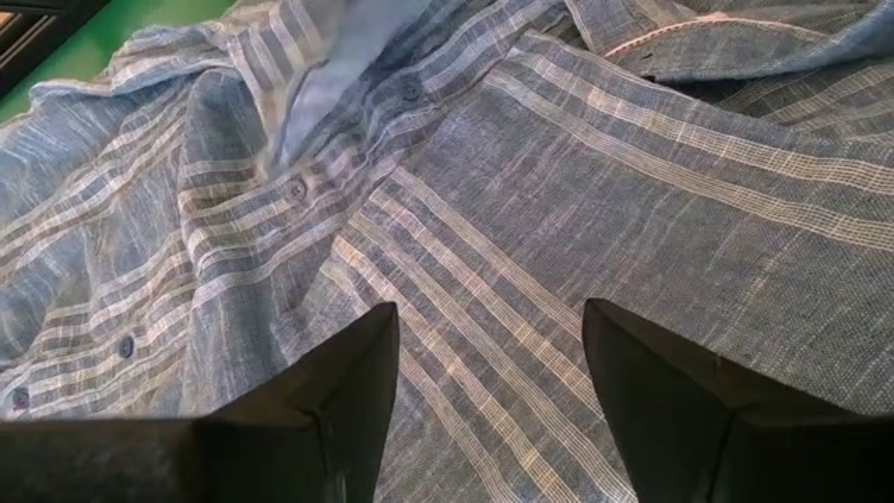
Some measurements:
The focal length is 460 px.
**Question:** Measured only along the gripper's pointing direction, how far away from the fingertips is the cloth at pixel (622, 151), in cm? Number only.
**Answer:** 9.9

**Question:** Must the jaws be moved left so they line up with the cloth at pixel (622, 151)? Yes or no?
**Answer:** No.

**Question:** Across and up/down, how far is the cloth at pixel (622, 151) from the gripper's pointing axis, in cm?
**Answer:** right 6.3, up 2.9

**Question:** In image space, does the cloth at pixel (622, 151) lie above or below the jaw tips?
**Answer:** Above.

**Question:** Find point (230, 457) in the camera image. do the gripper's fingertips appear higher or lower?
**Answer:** Higher.

